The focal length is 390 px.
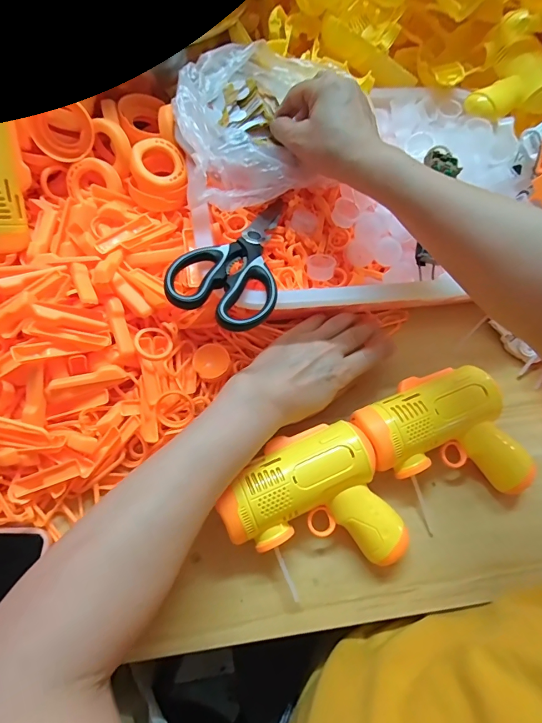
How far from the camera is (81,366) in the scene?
347 mm

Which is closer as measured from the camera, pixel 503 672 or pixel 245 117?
pixel 503 672

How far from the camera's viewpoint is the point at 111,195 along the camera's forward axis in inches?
15.51

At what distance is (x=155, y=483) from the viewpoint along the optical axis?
242 millimetres

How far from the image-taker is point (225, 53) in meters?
0.378

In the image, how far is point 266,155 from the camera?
0.369 meters

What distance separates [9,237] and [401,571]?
0.459m

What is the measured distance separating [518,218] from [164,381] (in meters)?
0.301

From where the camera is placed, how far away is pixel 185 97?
0.363 m

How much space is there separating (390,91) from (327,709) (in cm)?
59.9

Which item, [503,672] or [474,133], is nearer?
[503,672]

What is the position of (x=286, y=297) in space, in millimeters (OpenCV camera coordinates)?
(14, -57, 353)

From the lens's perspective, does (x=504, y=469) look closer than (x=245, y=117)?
Yes

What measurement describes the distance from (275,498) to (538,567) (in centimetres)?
24.7

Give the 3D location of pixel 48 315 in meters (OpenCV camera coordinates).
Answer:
(-0.185, -0.038, 0.324)

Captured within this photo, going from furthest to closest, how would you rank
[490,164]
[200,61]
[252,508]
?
[490,164] > [200,61] > [252,508]

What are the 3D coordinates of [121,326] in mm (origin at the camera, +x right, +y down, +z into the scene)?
(-136, -32, 355)

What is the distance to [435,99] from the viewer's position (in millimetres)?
490

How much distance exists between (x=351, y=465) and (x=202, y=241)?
0.238 metres

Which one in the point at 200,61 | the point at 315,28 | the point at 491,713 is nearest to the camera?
the point at 491,713

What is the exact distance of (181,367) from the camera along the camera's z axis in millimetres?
385

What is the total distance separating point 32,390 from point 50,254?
0.127 m

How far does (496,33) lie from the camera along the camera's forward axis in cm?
47.7
